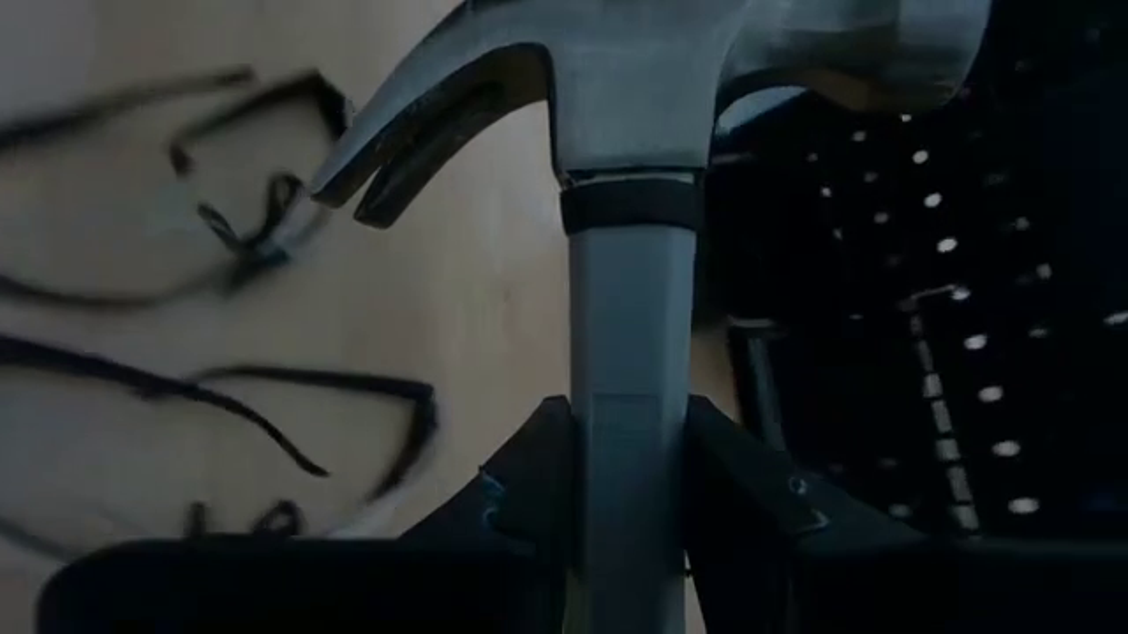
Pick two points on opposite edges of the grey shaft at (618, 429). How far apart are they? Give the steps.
Real size ≈ 1.6 cm
Edge pixels: (581, 429), (682, 429)
Apparent size = 682 − 581 = 101 px
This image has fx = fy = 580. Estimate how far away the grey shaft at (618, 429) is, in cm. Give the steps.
Distance from the camera = focal length × real size / apparent size = 580 × 1.6 / 101 = 9.2 cm
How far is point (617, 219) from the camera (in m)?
0.088
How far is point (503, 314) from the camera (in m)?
0.287
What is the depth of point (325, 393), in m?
0.214
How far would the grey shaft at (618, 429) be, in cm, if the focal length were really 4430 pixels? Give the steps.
Distance from the camera = focal length × real size / apparent size = 4430 × 1.6 / 101 = 70.2 cm
